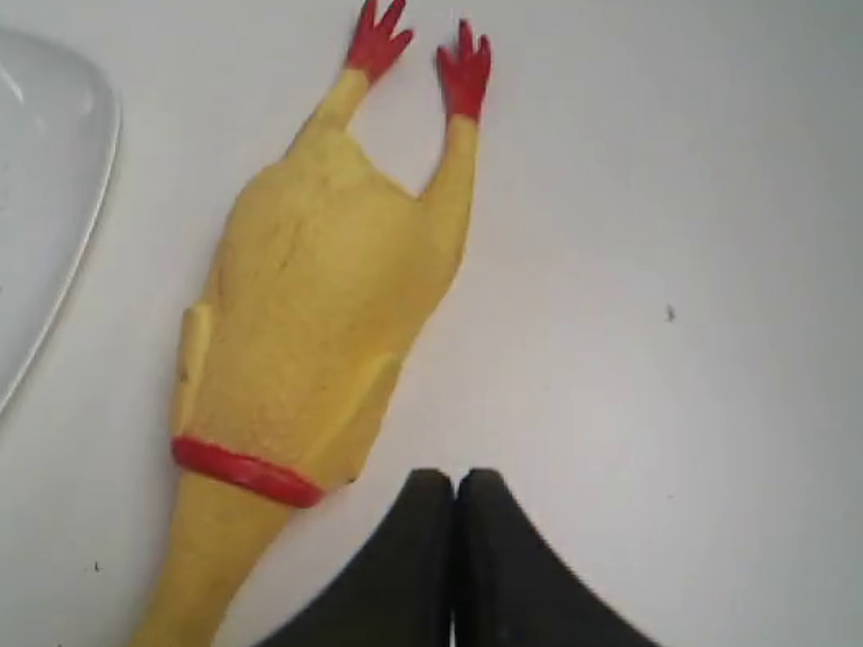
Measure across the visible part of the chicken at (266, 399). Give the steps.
Real span ~ 7.4 cm
Edges: (177, 357), (369, 449)
Span in pixels = sqrt((369 - 177)**2 + (449 - 357)**2) = 213 px
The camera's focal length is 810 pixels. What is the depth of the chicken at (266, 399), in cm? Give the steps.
Depth = focal length * real span / span in pixels = 810 * 7.4 / 213 = 28.1 cm
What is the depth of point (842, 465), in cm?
33.0
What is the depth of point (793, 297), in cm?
35.0
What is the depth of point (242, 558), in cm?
26.7
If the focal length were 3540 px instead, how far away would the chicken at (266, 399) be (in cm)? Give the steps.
Depth = focal length * real span / span in pixels = 3540 * 7.4 / 213 = 123.0 cm
